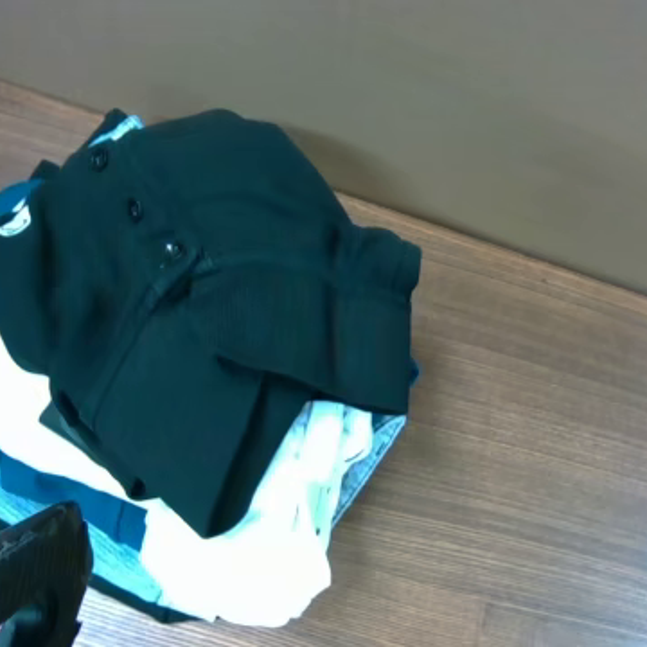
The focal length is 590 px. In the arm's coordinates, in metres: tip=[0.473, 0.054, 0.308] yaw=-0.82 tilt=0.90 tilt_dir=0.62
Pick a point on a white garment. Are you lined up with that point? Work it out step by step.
White garment: at (245, 576)
Going straight down, the gripper lands at: (298, 570)
Error right in the picture ≈ -0.025 m
Error up in the picture ≈ -0.003 m
Picture right, in the arm's axes = (cos(yaw), sin(yaw)) = (cos(-0.82), sin(-0.82)) = (0.682, -0.731)
Picture up, in the arm's axes = (-sin(yaw), cos(yaw)) = (0.731, 0.682)
Move = error right × picture right + error up × picture up = -0.025 × (0.682, -0.731) + (-0.003) × (0.731, 0.682) = (-0.019, 0.016) m
Target = tip + move = (0.473, 0.054) + (-0.019, 0.016) = (0.454, 0.070) m
Length of the move = √((-0.019)² + 0.016²) = 0.025 m
Lined up (within 0.02 m)? 0.025 ≥ 0.02, so no
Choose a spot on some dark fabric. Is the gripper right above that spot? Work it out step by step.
Dark fabric: at (198, 297)
Going straight down, the gripper lands at: (298, 570)
Error right in the picture ≈ -0.056 m
Error up in the picture ≈ 0.111 m
Picture right, in the arm's axes = (cos(yaw), sin(yaw)) = (cos(-0.82), sin(-0.82)) = (0.682, -0.731)
Picture up, in the arm's axes = (-sin(yaw), cos(yaw)) = (0.731, 0.682)
Move = error right × picture right + error up × picture up = -0.056 × (0.682, -0.731) + 0.111 × (0.731, 0.682) = (0.043, 0.117) m
Target = tip + move = (0.473, 0.054) + (0.043, 0.117) = (0.516, 0.171) m
Length of the move = √(0.043² + 0.117²) = 0.125 m
Lined up (within 0.02 m)? 0.125 ≥ 0.02, so no
